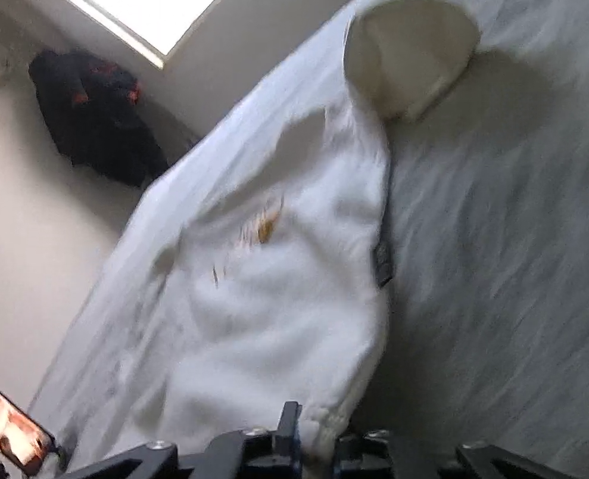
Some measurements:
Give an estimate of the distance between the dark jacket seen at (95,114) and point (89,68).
Just about 0.32 m.
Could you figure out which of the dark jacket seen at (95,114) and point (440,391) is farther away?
The dark jacket seen at (95,114) is the farther one.
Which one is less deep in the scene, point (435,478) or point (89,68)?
Point (435,478).
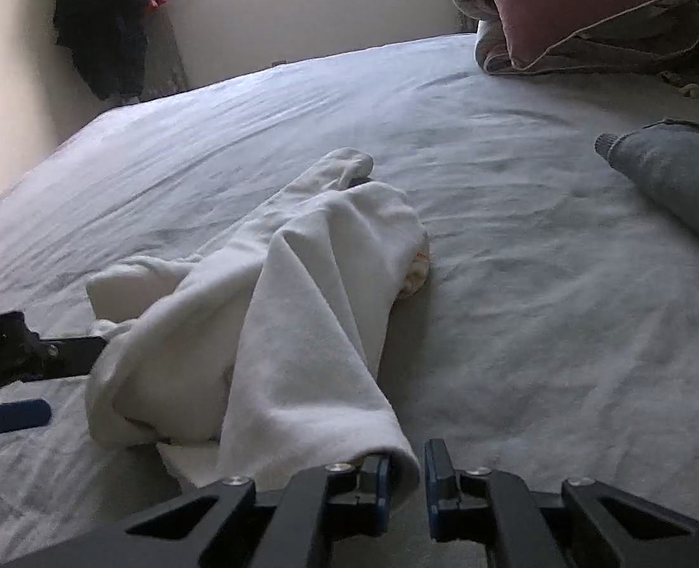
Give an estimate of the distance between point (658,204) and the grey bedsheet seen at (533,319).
Just about 0.18 m.
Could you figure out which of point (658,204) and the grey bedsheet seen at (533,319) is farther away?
Point (658,204) is the farther one.
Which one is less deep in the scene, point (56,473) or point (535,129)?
Point (56,473).
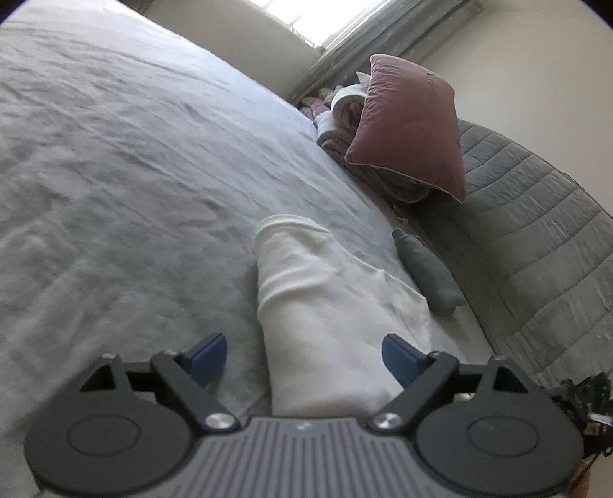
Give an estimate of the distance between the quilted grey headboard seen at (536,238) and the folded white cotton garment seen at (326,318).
Just about 0.89 m.
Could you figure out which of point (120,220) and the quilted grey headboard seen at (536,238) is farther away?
The quilted grey headboard seen at (536,238) is the farther one.
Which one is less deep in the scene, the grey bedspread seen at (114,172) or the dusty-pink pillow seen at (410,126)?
The grey bedspread.
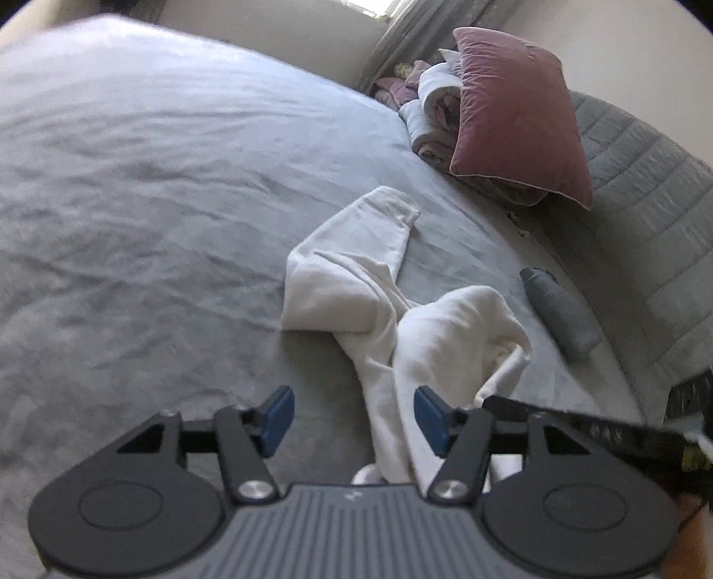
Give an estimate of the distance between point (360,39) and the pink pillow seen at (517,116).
Just about 1.73 m.
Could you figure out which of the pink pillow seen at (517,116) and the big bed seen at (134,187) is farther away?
The pink pillow is the farther one.
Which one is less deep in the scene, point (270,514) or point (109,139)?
Point (270,514).
